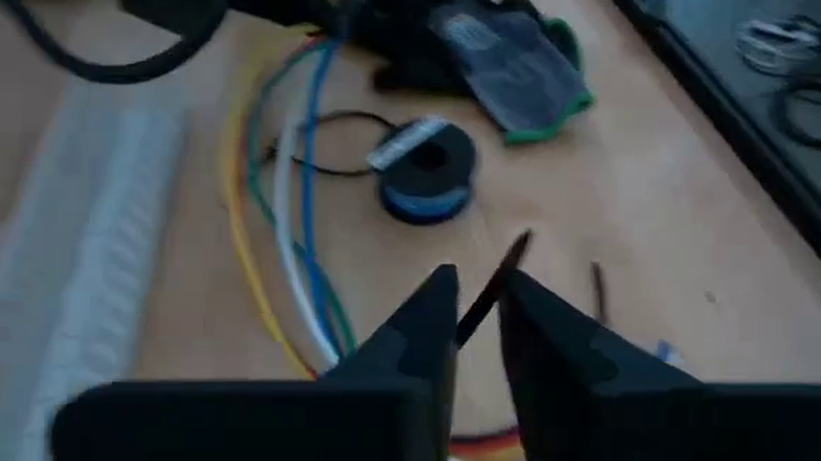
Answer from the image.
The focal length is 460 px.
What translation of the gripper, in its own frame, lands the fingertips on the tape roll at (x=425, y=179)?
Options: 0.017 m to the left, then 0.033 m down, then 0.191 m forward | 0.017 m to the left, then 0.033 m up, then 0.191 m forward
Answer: 0.017 m to the left, then 0.033 m down, then 0.191 m forward
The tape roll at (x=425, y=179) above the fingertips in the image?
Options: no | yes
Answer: yes
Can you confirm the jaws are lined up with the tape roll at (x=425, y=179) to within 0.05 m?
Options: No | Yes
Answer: Yes
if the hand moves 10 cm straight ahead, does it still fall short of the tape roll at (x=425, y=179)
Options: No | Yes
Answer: Yes
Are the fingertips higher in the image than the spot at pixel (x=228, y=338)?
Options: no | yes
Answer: yes
